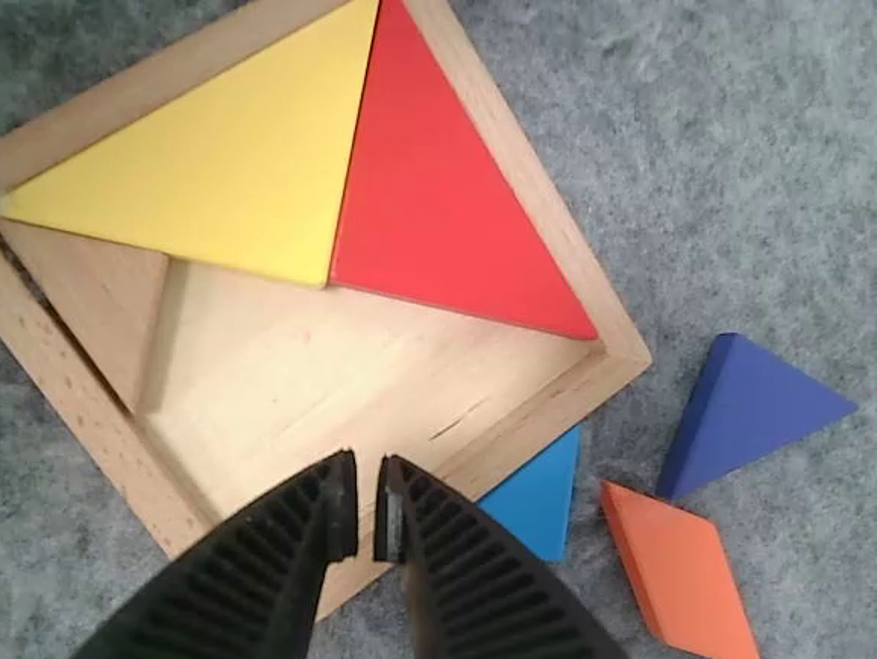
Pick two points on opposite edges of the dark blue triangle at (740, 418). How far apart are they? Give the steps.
Actual size ~ 3.1 cm
Edges: (709, 351), (759, 457)
Size in pixels = sqrt((759 - 709)**2 + (457 - 351)**2) = 117 px
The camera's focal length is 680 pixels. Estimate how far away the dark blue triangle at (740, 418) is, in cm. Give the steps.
Distance from the camera = focal length * actual size / size in pixels = 680 * 3.1 / 117 = 18.0 cm
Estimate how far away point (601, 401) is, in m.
0.17
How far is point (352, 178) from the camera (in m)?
0.15
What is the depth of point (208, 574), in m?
0.10
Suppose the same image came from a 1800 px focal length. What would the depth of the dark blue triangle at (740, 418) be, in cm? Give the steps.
Distance from the camera = focal length * actual size / size in pixels = 1800 * 3.1 / 117 = 47.7 cm
